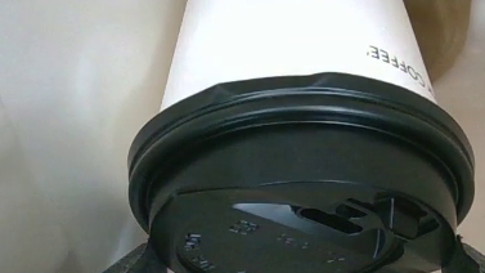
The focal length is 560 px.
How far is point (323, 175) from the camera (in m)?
0.116
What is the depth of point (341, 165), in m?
0.118
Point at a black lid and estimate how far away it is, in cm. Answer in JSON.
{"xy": [301, 175], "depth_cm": 11.6}
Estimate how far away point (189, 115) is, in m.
0.125
